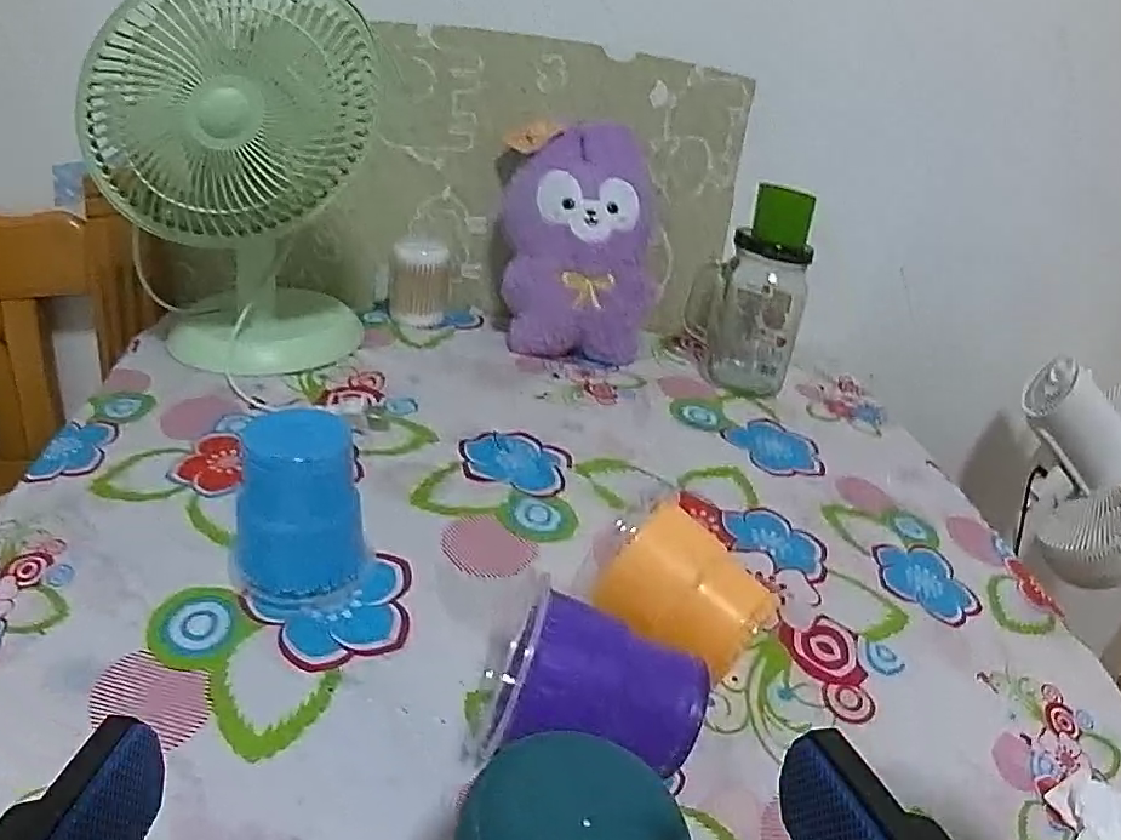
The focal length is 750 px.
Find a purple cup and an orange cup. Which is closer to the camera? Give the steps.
Purple cup: pixel (600, 689), depth ≈ 25.8 cm
Orange cup: pixel (685, 590), depth ≈ 31.4 cm
Depths: 25.8 < 31.4
Closer to the camera: purple cup
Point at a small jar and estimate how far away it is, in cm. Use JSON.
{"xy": [419, 275], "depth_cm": 66.7}
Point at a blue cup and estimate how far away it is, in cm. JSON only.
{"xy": [295, 504], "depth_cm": 33.4}
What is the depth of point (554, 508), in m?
0.45
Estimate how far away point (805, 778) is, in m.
0.10
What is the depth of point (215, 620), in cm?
34.5
